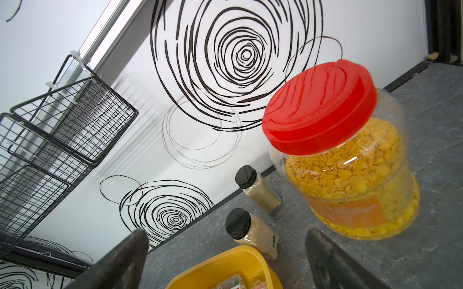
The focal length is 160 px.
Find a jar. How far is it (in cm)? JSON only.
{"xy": [335, 122], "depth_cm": 13.1}
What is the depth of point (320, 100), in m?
0.15
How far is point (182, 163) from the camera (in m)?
0.44
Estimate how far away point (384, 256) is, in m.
0.20
